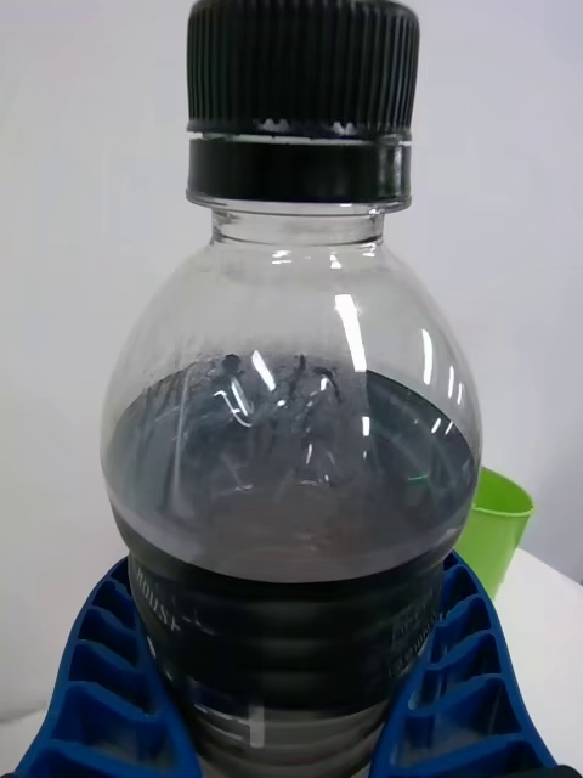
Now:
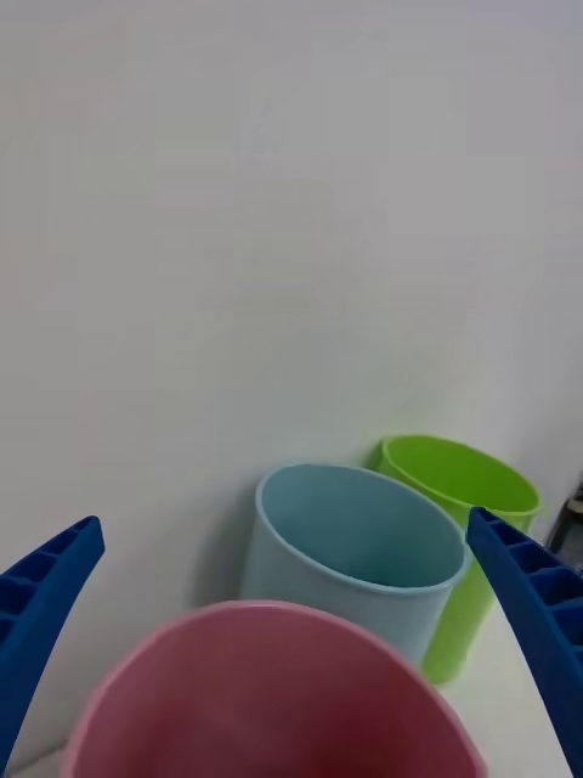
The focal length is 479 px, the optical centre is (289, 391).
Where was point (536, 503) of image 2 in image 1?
[529, 508]
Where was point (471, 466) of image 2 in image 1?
[484, 481]
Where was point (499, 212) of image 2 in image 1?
[502, 271]
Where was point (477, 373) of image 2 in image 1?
[491, 403]
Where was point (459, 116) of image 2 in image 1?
[461, 204]
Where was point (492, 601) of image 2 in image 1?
[497, 592]
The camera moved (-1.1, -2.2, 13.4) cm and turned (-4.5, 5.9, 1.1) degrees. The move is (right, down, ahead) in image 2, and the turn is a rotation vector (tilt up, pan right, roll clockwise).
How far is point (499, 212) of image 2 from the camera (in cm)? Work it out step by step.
Same point in image 1: (502, 271)
Lens distortion: small
Without the rotation = (502, 271) rotated by (4.5, -5.9, -1.1) degrees = (447, 232)
Disparity in x = 447 - 499 = -52 px
Pixels from centre = 447 - 289 = 158 px
Depth = (focal length × move right - pixels from centre × move ahead) / disparity = (479 × (-1.1) - 158 × 13.4) / (-52) = (-526.9 - 2117.2) / (-52) = -2644.1 / (-52) = 50.8 cm
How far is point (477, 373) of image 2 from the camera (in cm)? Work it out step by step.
Same point in image 1: (491, 403)
Lens distortion: small
Without the rotation = (491, 403) rotated by (4.5, -5.9, -1.1) degrees = (435, 362)
Disparity in x = 435 - 477 = -42 px
Pixels from centre = 435 - 289 = 146 px
Depth = (focal length × move right - pixels from centre × move ahead) / disparity = (479 × (-1.1) - 146 × 13.4) / (-42) = (-526.9 - 1956.4) / (-42) = -2483.3 / (-42) = 59.1 cm
